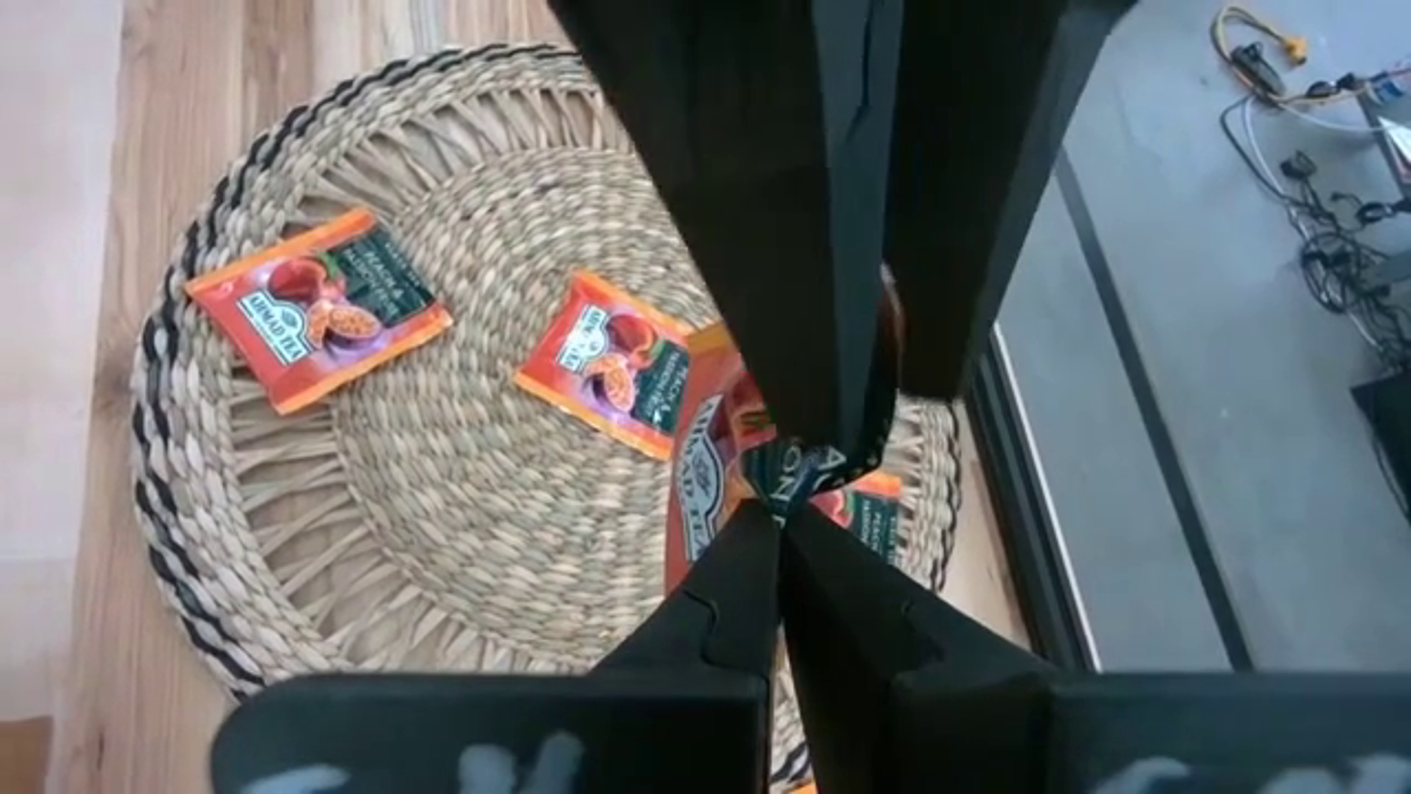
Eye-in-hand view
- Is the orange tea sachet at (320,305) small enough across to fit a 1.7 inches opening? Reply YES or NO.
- NO.
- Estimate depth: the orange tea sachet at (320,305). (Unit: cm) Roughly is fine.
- Approximately 29 centimetres.
